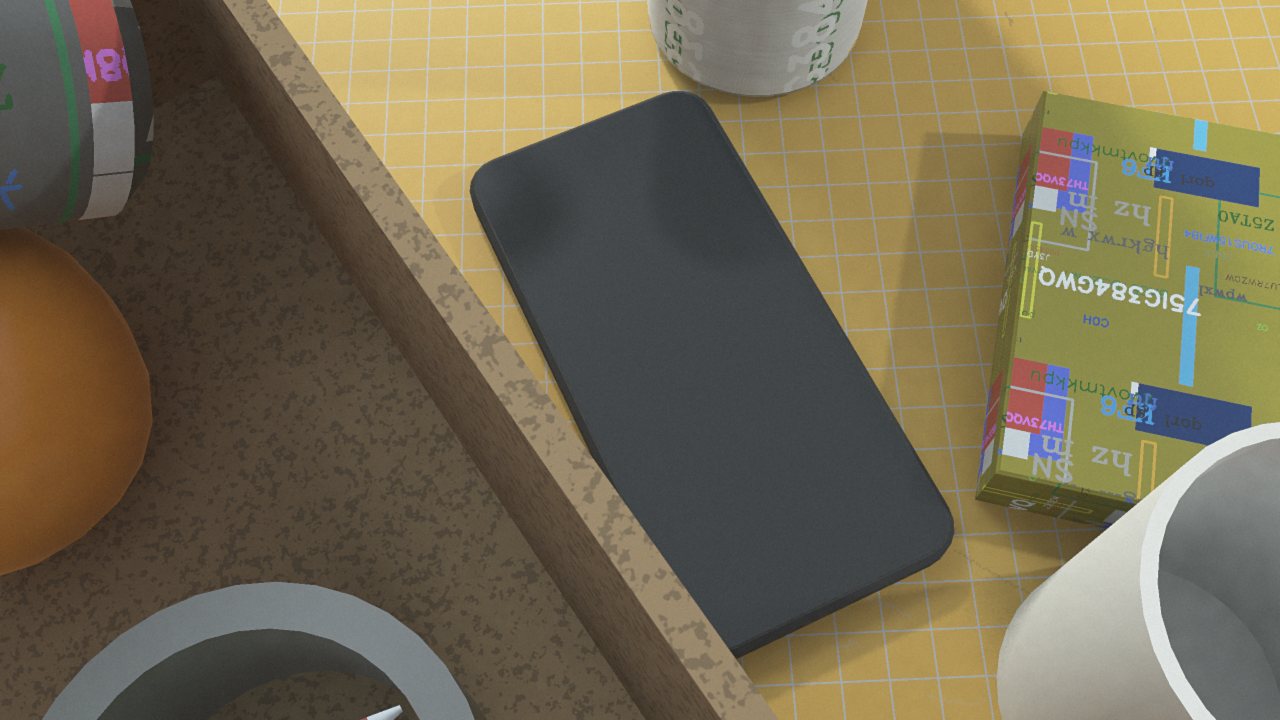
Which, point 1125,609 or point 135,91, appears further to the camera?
point 135,91

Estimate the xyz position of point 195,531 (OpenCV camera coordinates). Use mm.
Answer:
(-113, 44, 308)

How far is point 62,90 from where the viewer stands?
234 millimetres

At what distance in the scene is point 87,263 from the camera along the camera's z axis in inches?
13.39

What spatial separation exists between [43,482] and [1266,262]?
0.30 meters

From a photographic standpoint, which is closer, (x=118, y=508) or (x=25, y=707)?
(x=25, y=707)

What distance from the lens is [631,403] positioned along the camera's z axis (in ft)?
1.04

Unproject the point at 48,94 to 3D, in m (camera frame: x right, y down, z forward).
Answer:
(-0.114, -0.051, 0.233)

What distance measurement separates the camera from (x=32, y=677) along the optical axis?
293 mm

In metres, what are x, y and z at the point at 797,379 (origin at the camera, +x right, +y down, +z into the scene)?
(0.041, 0.005, 0.318)

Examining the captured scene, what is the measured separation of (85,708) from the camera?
24.3 cm

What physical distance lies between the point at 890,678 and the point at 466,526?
0.11 meters

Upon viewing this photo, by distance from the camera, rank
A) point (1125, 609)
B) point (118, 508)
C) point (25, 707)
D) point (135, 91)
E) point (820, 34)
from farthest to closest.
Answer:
point (820, 34)
point (118, 508)
point (25, 707)
point (135, 91)
point (1125, 609)

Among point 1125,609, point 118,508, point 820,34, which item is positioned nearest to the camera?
point 1125,609

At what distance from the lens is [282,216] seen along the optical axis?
346 millimetres

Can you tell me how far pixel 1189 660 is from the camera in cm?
29.2

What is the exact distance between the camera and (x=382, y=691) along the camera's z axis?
29.1 cm

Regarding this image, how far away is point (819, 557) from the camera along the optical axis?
298 mm

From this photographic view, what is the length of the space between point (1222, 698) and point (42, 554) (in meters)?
0.28

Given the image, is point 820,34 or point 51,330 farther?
point 820,34

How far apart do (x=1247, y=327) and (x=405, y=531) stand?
22.0 centimetres

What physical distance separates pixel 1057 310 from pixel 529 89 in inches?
6.56

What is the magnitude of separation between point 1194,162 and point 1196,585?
114 millimetres
